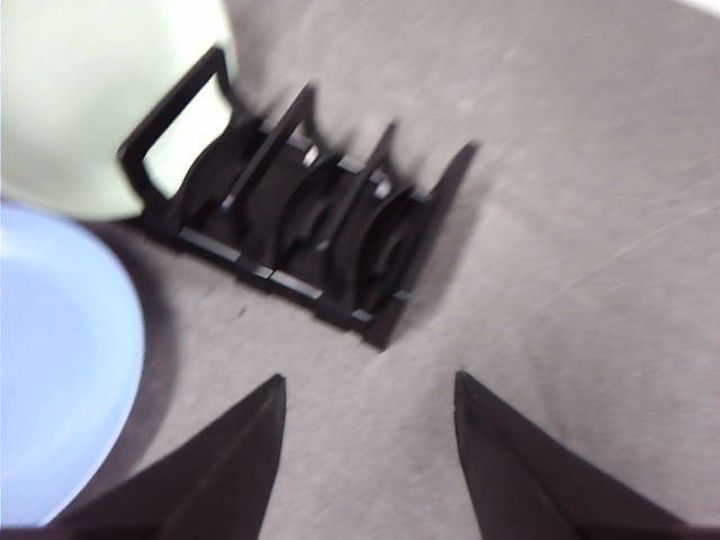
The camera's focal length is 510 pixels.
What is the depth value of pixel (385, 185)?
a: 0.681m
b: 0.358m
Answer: b: 0.358m
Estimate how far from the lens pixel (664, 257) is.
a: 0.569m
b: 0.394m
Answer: b: 0.394m
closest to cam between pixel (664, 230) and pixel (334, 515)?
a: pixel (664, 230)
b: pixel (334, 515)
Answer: b: pixel (334, 515)
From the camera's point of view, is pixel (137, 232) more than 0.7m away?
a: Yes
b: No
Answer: b: No
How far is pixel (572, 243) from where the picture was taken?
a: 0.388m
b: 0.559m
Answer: a: 0.388m
